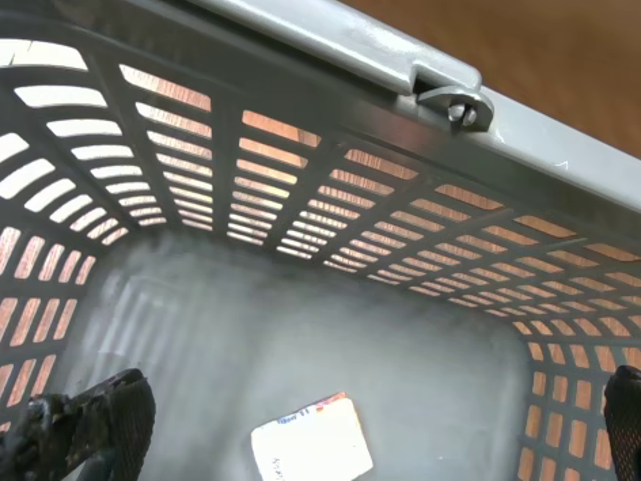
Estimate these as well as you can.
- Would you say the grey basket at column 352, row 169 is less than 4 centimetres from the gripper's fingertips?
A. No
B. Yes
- A
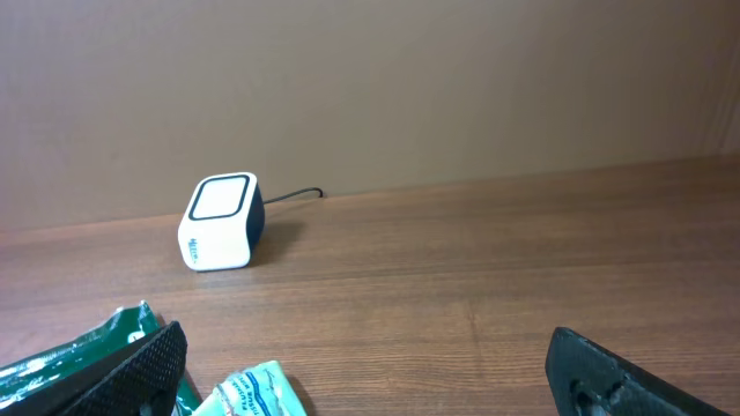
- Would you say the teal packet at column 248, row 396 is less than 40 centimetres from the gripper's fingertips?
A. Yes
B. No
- A
